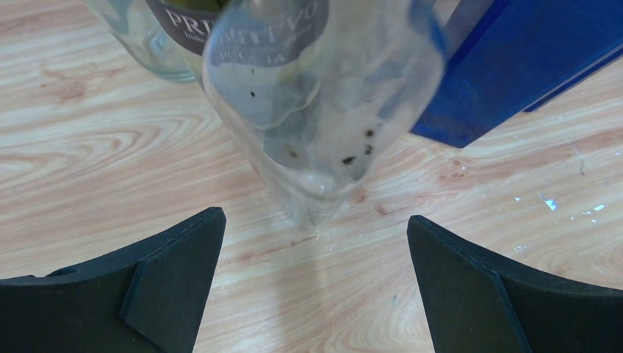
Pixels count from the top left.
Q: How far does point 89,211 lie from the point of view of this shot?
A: The distance between the camera and point 89,211 comes out to 25.2 centimeters.
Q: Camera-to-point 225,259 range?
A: From the viewpoint of this photo, point 225,259 is 24.7 centimeters away.
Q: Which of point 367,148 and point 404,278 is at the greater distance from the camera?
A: From the camera's viewpoint, the farther of point 367,148 and point 404,278 is point 404,278.
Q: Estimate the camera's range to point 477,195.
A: Judging by eye, point 477,195 is 26.5 centimeters from the camera.
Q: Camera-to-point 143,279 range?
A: The scene depth at point 143,279 is 8.2 centimeters.
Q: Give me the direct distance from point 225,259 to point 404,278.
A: Point 225,259 and point 404,278 are 14.1 centimeters apart.
